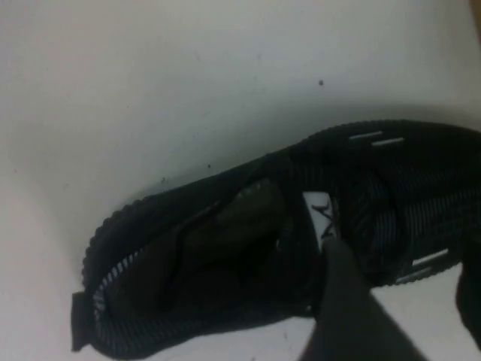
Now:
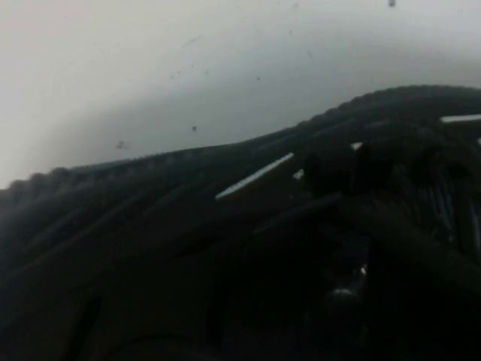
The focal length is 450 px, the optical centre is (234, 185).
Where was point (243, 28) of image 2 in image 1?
[235, 107]
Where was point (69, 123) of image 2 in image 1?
[133, 171]
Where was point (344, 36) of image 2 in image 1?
[295, 107]
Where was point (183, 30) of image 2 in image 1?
[199, 111]
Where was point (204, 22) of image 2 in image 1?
[212, 105]
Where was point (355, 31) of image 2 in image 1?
[301, 104]
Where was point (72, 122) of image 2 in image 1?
[135, 170]
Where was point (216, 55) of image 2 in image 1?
[220, 123]
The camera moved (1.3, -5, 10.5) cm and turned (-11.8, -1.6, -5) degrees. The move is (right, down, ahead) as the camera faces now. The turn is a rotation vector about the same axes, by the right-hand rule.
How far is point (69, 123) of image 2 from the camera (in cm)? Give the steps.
Same point in image 1: (133, 171)
Lens distortion: small
Corrected for the turn = (133, 171) rotated by (11.8, 1.6, 5) degrees = (149, 68)
Shift in x = 149 - 69 = 80 px
Pixels from centre = 149 - 234 = -85 px
Depth = (focal length * move right - pixels from centre * move ahead) / shift = (450 * 1.3 - (-85) * 10.5) / 80 = (585 - (-892.5)) / 80 = 1477.5 / 80 = 18.5 cm
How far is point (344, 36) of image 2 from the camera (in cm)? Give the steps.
Same point in image 1: (295, 107)
Lens distortion: small
Corrected for the turn = (295, 107) rotated by (11.8, 1.6, 5) degrees = (323, 13)
Shift in y = 13 - 36 = -23 px
Pixels from centre = 13 - 185 = -172 px
Depth = (focal length * move down - pixels from centre * move ahead) / shift = (450 * (-5) - (-172) * 10.5) / (-23) = (-2250 - (-1806)) / (-23) = -444 / (-23) = 19.3 cm
